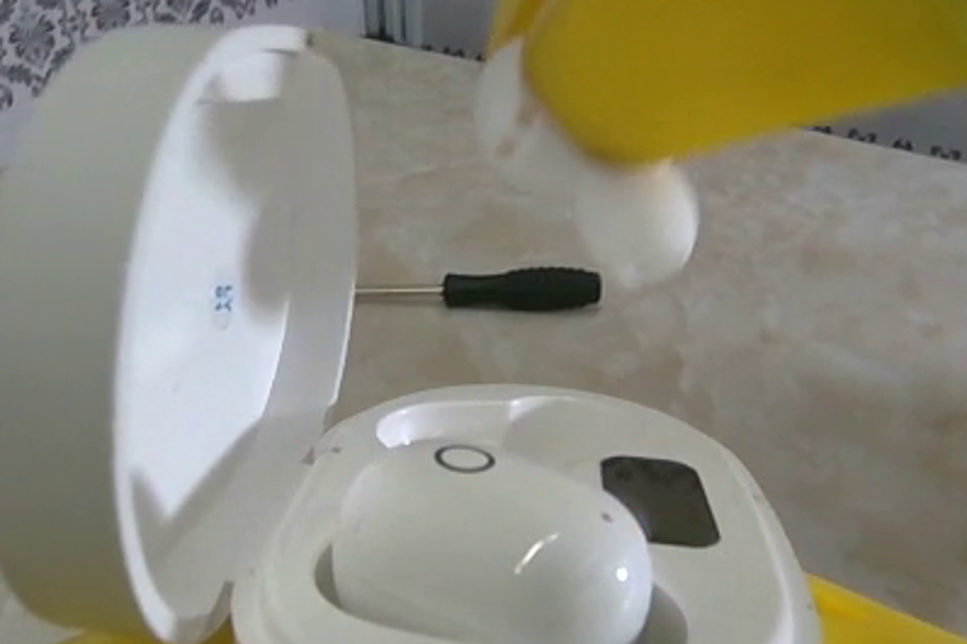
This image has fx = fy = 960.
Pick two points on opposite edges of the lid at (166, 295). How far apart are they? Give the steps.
Actual size ≈ 3.5 cm
Edge pixels: (111, 631), (211, 29)
Size in pixels = √((211 - 111)² + (631 - 29)²) = 610 px
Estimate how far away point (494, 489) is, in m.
0.062
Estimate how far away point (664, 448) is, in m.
0.085
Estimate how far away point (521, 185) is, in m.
0.557
